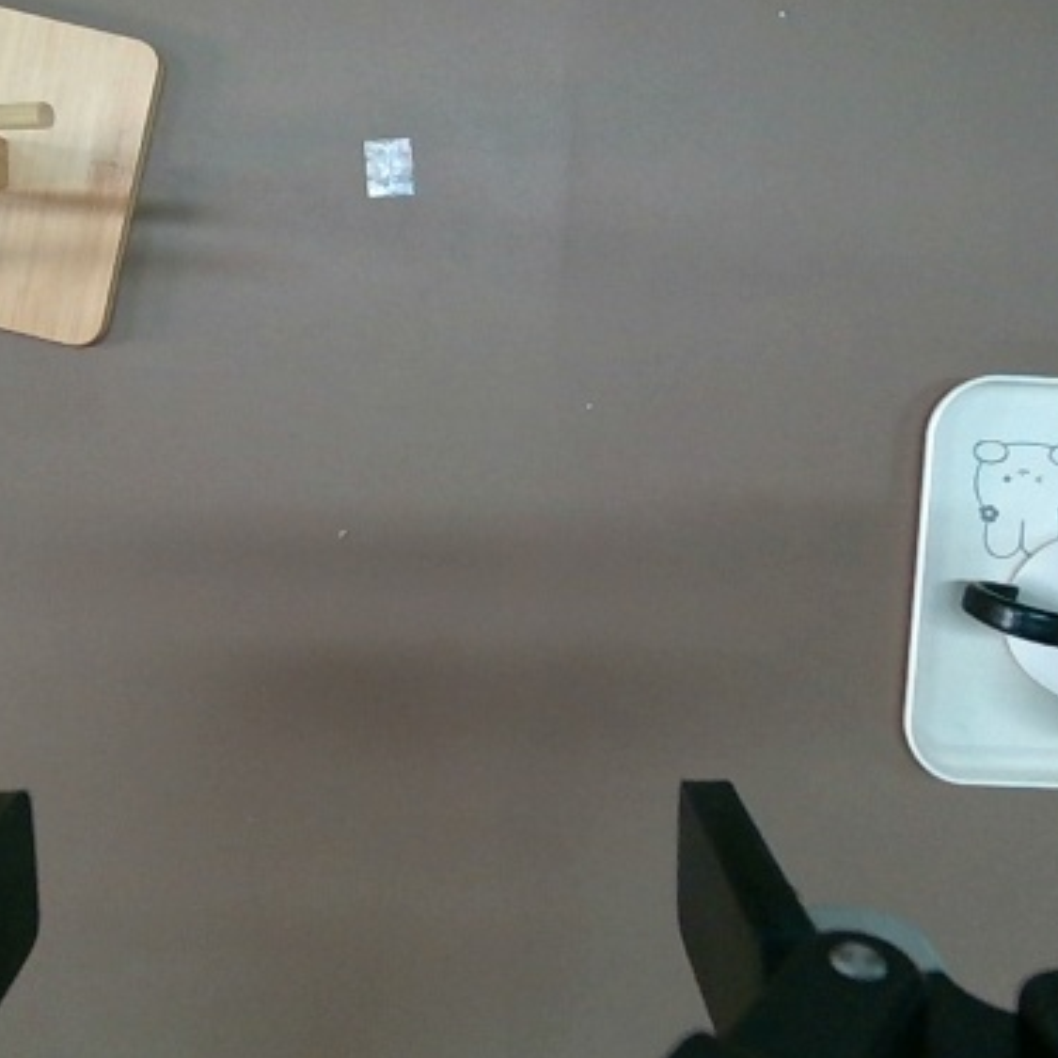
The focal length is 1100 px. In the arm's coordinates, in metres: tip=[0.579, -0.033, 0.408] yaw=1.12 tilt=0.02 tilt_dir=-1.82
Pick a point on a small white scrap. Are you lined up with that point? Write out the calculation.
Small white scrap: pixel (387, 165)
Spot straight below the gripper: (430, 444)
Offset right in the picture ≈ -0.020 m
Offset up in the picture ≈ 0.146 m
Picture right, in the arm's axes = (cos(yaw), sin(yaw)) = (cos(1.12), sin(1.12)) = (0.436, 0.900)
Picture up, in the arm's axes = (-sin(yaw), cos(yaw)) = (-0.900, 0.436)
Move = offset right · picture right + offset up · picture up = -0.020 · (0.436, 0.900) + 0.146 · (-0.900, 0.436) = (-0.140, 0.046) m
Target = tip + move = (0.579, -0.033) + (-0.140, 0.046) = (0.439, 0.013) m
Length of the move = √((-0.140)² + 0.046²) = 0.147 m
Lined up (within 0.02 m)? 0.147 ≥ 0.02, so no
